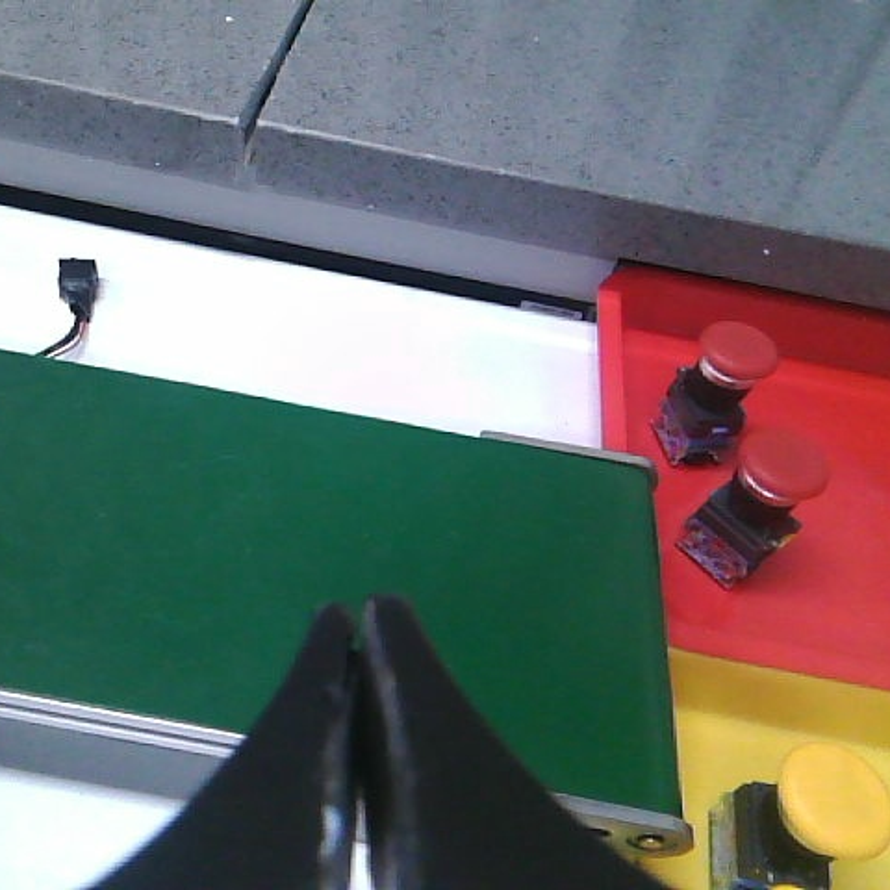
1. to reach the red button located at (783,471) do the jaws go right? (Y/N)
Y
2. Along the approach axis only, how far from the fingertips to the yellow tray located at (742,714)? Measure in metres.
About 0.226m
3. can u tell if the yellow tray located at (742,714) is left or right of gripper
Right
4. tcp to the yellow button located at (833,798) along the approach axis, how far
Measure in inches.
About 5.5in
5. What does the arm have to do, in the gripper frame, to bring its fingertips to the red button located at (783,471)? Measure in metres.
0.176m right / 0.085m down / 0.261m forward
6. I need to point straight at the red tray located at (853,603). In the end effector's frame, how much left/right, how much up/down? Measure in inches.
9.1in right / 6.4in down
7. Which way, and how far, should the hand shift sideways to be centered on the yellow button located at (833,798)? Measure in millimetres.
151mm right
